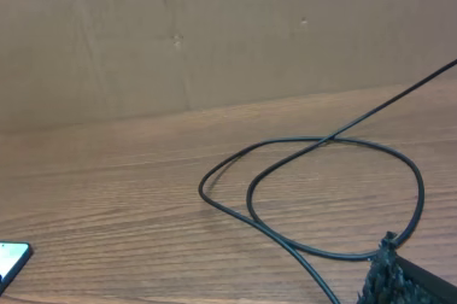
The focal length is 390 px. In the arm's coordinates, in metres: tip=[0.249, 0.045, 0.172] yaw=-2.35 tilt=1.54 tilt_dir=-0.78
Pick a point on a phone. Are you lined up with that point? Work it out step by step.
Phone: pixel (10, 253)
Spot straight below the gripper: below the image
Error right in the image ≈ -0.223 m
Error up in the image ≈ 0.236 m
Image right, in the arm's axes = (cos(yaw), sin(yaw)) = (cos(-2.35), sin(-2.35)) = (-0.703, -0.711)
Image up, in the arm's axes = (-sin(yaw), cos(yaw)) = (0.711, -0.703)
Move = error right · image right + error up · image up = -0.223 · (-0.703, -0.711) + 0.236 · (0.711, -0.703) = (0.325, -0.007) m
Target = tip + move = (0.249, 0.045) + (0.325, -0.007) = (0.574, 0.038) m
Length of the move = √(0.325² + (-0.007)²) = 0.325 m
Lined up (within 0.02 m)? 0.325 ≥ 0.02, so no
